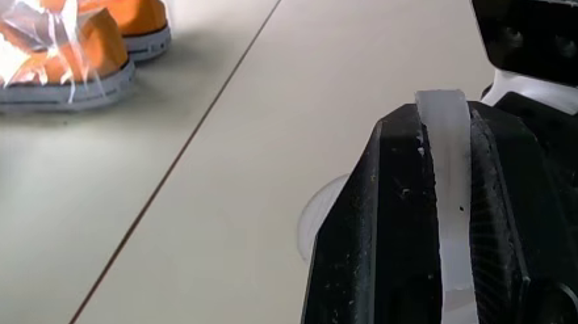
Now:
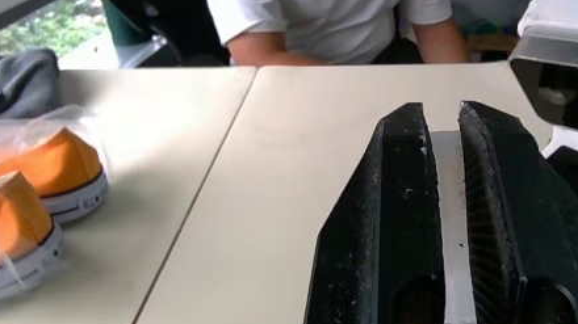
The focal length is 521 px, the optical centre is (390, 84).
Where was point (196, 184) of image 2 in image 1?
[244, 46]
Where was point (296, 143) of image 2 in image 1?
[333, 25]
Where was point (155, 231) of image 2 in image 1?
[209, 77]
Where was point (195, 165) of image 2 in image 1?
[244, 32]
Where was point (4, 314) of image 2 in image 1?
[91, 119]
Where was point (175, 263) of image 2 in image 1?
[224, 101]
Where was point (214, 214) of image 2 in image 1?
[259, 71]
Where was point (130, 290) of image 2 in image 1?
[188, 116]
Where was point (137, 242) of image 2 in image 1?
[194, 83]
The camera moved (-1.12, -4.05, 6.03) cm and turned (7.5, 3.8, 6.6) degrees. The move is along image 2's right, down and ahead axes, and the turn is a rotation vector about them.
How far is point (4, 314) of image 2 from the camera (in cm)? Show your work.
Match in image 1: (91, 119)
Lens distortion: too large to triangulate
Estimated depth ≈ 34.3 cm
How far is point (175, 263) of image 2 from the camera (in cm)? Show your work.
Match in image 1: (224, 101)
Lens distortion: small
With the camera's turn undone = (224, 101) rotated by (-7.5, -3.8, -6.6) degrees = (189, 193)
Parallax in y = 193 - 263 = -70 px
Pixels from centre = 193 - 84 = 109 px
Depth = (focal length * move down - pixels from centre * move ahead) / parallax = (521 * (-4.05) - 109 * 6.03) / (-70) = (-2110.05 - 657.27) / (-70) = -2767.32 / (-70) = 39.5 cm
